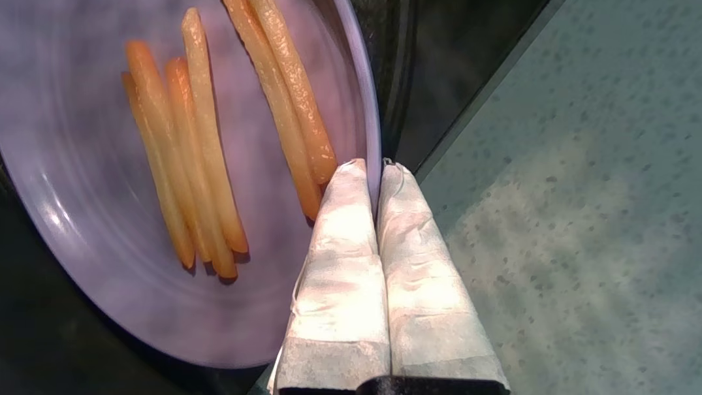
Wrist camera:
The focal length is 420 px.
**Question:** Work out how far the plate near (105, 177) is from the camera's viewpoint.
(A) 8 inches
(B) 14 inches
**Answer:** (A)

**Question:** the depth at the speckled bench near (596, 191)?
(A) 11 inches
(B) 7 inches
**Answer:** (B)

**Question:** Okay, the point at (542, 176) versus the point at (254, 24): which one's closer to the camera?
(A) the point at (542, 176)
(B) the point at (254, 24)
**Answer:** (B)

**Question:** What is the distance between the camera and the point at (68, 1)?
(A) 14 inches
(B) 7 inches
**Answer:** (B)

